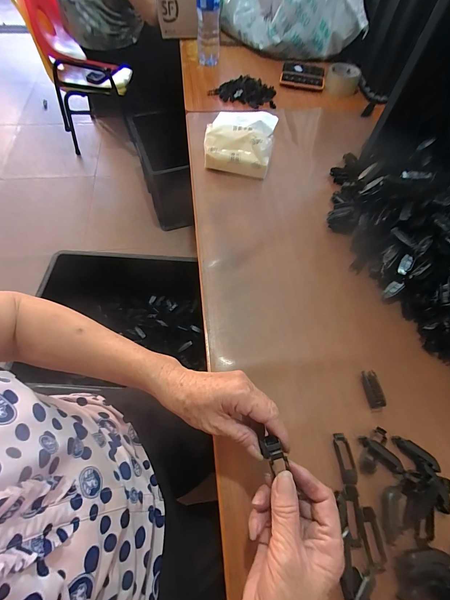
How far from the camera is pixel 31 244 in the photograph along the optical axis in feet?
4.47

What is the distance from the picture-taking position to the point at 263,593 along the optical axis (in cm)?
20.0

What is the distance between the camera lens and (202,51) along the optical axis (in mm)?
870

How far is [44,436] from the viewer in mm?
266

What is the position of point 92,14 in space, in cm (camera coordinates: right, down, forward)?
(-52.3, -113.0, 108.8)

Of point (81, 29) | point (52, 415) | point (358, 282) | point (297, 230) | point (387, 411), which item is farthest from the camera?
point (81, 29)

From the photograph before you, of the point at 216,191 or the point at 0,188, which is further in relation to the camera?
the point at 0,188

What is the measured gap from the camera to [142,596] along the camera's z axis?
32.9 cm

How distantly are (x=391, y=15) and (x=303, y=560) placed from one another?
1155 mm

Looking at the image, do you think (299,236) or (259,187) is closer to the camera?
(299,236)

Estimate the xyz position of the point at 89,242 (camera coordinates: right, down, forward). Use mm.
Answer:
(-669, -283, 1363)

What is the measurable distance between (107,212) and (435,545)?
1.57 meters

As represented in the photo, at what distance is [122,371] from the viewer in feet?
0.98

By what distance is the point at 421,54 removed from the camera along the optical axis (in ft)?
1.52

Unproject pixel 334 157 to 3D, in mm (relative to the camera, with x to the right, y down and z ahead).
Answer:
(257, -335, 647)

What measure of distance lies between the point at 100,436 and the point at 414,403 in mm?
438

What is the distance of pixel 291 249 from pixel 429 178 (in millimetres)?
293

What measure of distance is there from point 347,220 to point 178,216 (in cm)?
91.1

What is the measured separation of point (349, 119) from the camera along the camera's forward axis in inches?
29.86

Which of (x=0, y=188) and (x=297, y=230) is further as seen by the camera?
(x=0, y=188)

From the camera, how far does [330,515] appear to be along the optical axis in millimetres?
230

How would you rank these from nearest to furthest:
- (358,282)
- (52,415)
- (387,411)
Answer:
1. (52,415)
2. (387,411)
3. (358,282)

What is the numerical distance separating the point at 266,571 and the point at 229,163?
0.63 m
